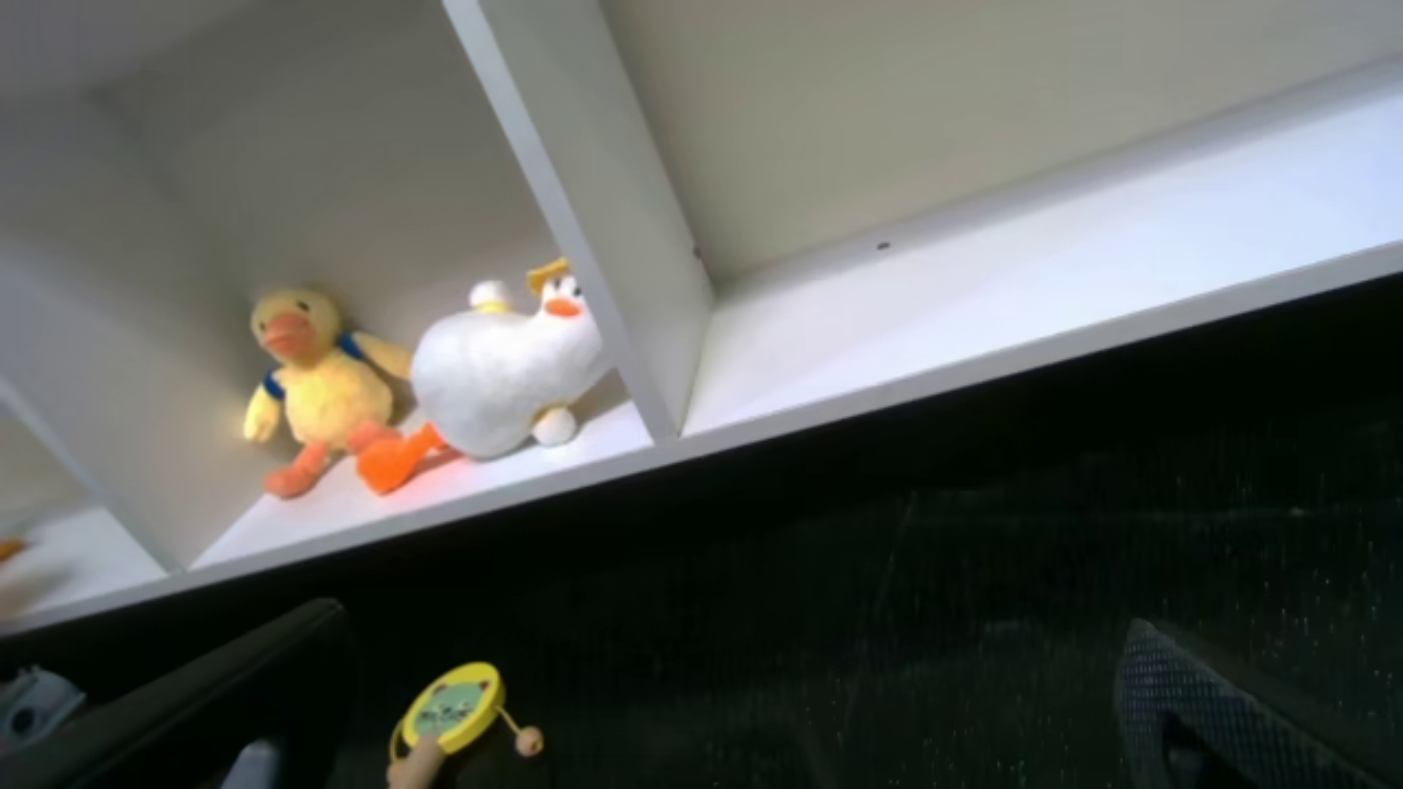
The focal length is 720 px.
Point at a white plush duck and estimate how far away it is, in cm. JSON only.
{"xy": [509, 364], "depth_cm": 34.8}
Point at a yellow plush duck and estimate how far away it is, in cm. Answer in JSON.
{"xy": [329, 386], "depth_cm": 45.0}
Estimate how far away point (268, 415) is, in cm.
46.0
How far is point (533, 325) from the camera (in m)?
0.350
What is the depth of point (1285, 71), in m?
0.407
